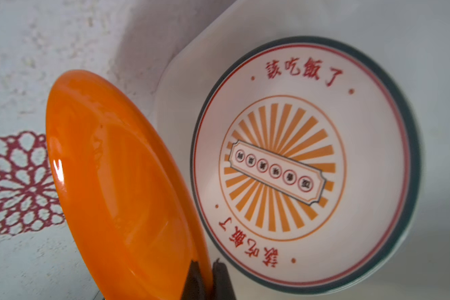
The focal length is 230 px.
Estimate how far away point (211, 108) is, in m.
0.234
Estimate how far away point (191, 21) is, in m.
0.238
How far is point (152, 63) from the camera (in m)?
0.247
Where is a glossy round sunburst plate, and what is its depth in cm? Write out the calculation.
Location: (307, 156)
Edge pixels: (190, 165), (420, 165)
Size in the image = 420 − 190 = 230 px
Actual size ≈ 18.2 cm
Distance = focal length × actual size / size in the image = 230 × 18.2 / 230 = 18.2 cm
